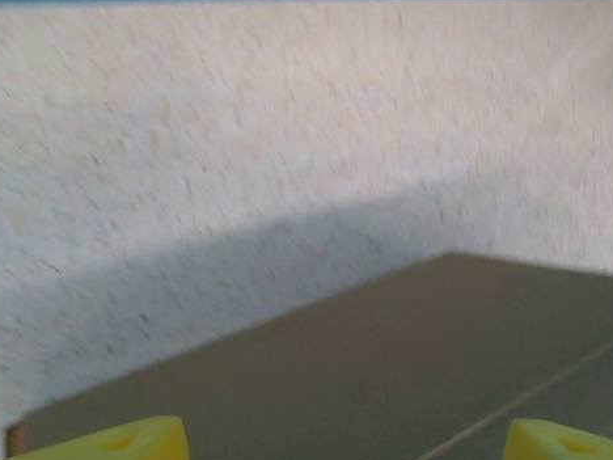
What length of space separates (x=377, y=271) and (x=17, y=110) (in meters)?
0.28

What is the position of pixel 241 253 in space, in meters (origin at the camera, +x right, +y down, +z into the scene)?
(-0.044, 0.017, 0.357)

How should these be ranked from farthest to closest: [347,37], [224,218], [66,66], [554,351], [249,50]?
[347,37], [249,50], [66,66], [224,218], [554,351]

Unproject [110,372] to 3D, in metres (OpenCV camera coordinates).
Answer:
(-0.114, 0.084, 0.301)

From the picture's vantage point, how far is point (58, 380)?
0.959 ft

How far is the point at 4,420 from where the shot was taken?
0.28 m

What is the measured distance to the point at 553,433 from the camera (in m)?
0.08

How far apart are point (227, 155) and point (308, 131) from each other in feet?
0.24

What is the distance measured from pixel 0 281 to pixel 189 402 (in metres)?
0.15

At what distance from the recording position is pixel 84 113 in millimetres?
376

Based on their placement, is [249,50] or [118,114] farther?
[249,50]

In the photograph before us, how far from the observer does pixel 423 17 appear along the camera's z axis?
529 millimetres

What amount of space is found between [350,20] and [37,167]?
1.016ft

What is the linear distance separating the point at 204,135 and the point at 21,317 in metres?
0.18

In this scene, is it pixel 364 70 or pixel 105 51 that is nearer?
pixel 105 51

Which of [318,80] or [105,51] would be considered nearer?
[105,51]

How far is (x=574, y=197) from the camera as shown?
469mm

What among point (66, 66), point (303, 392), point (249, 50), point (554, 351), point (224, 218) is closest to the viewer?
point (554, 351)

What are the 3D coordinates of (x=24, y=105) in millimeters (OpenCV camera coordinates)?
(-195, -86, 367)

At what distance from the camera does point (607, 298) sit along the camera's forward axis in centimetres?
22.8

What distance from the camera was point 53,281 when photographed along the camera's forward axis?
0.32m

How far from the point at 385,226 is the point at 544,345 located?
0.680 ft

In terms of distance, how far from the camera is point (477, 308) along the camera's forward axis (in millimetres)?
259
